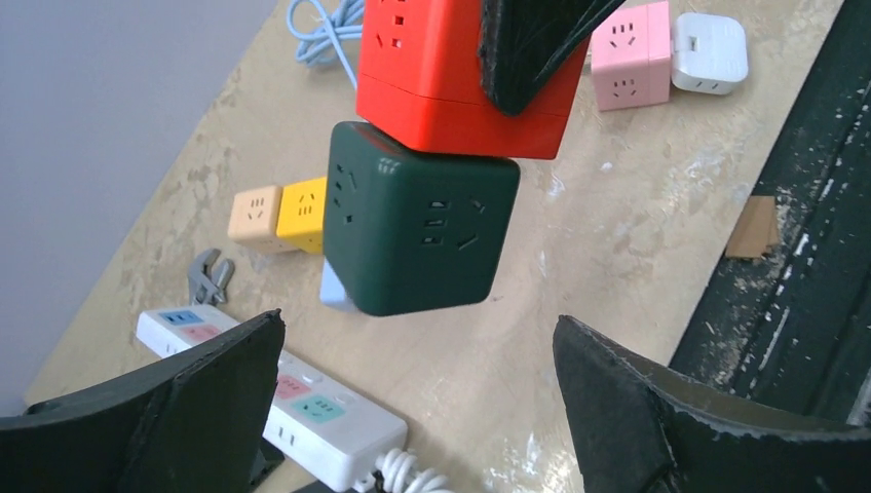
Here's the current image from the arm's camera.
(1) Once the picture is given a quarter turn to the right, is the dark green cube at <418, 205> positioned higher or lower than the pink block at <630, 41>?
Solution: higher
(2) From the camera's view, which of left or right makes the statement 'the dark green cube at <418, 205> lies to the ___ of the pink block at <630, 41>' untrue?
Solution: right
